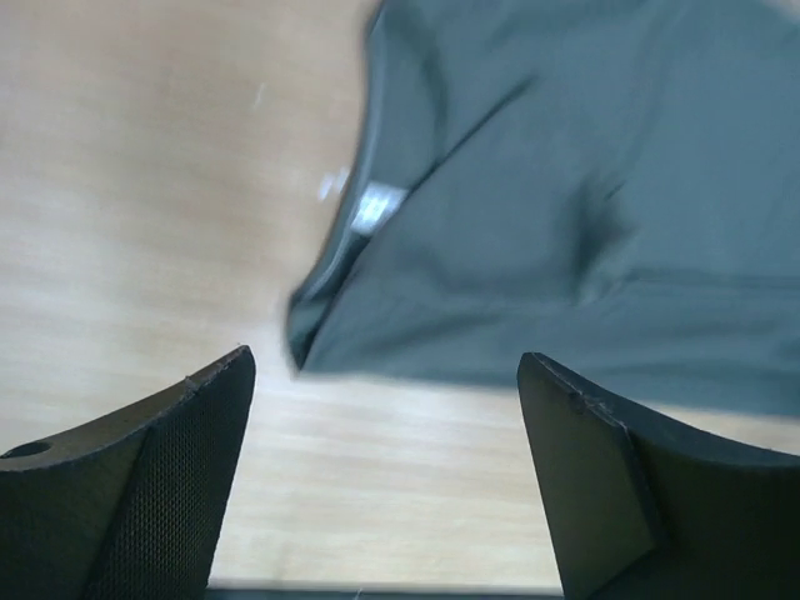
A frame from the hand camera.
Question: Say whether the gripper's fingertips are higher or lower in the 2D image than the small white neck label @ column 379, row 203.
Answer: lower

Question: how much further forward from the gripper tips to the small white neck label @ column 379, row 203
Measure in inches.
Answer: 5.9

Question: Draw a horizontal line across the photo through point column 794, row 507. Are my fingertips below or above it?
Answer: above

